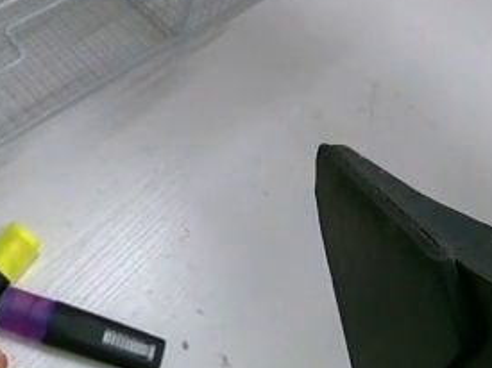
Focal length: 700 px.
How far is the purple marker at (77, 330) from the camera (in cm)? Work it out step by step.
Real size ≈ 10.3 cm
Edges: (1, 306), (161, 358)
Apparent size = √((161 - 1)² + (358 - 306)²) = 168 px
Depth = focal length · real size / apparent size = 700 · 10.3 / 168 = 42.9 cm
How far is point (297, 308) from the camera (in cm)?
46.8
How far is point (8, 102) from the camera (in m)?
0.53
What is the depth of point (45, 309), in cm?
42.8
